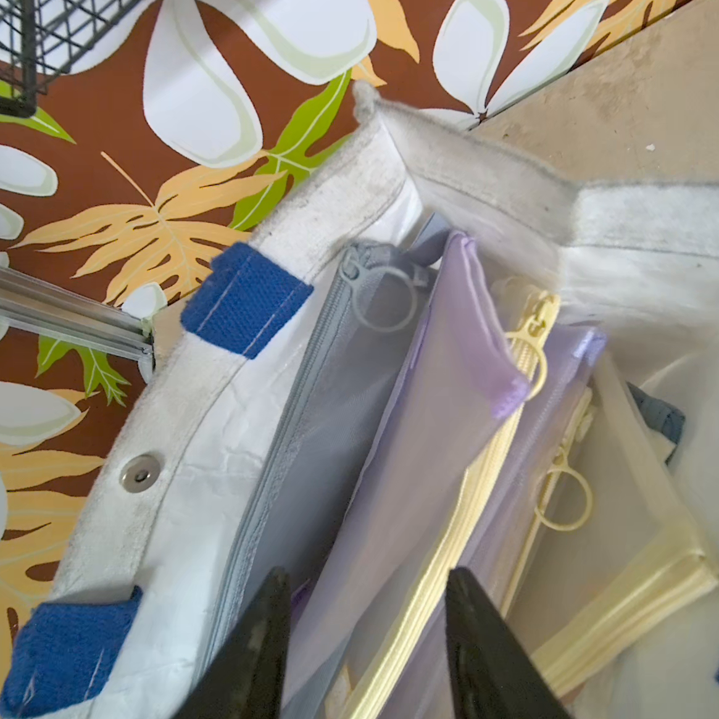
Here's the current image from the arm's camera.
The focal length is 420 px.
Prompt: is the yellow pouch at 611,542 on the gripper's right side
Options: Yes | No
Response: Yes

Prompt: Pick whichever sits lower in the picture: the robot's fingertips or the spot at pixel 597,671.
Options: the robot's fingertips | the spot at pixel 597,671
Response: the spot at pixel 597,671

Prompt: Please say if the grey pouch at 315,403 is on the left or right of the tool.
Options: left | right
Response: left

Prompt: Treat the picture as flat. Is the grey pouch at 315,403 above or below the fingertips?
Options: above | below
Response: above

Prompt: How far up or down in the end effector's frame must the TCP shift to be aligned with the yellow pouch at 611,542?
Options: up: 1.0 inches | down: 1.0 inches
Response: down: 1.0 inches

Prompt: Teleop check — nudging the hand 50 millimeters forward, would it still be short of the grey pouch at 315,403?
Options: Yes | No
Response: Yes

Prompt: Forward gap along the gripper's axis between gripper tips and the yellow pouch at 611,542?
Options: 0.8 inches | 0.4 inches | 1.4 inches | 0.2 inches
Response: 1.4 inches

